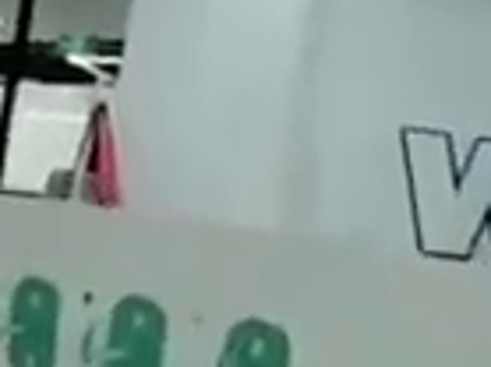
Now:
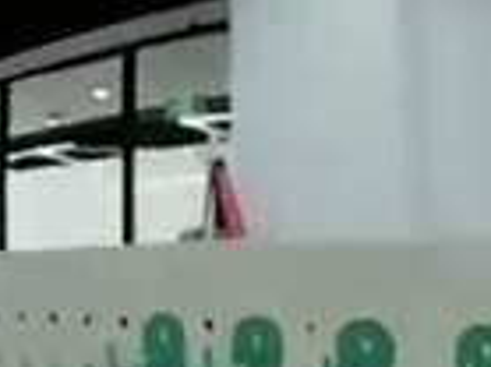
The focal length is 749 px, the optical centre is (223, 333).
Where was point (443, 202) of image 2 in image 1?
[320, 181]
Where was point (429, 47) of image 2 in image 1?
[334, 26]
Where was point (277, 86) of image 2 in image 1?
[173, 41]
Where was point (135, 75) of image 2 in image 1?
[34, 6]
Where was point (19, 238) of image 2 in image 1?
out of view
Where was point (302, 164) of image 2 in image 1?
[185, 121]
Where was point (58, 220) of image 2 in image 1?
out of view
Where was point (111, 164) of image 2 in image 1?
out of view
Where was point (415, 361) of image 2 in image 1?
out of view
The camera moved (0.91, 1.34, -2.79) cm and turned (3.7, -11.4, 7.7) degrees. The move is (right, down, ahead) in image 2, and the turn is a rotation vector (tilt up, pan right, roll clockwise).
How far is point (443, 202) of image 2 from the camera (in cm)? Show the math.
In image 1: (320, 181)
Lens distortion: too large to triangulate
Depth by eye ≈ 266.4 cm
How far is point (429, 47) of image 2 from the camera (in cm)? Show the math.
In image 1: (334, 26)
Lens distortion: too large to triangulate
Depth by eye ≈ 262.7 cm
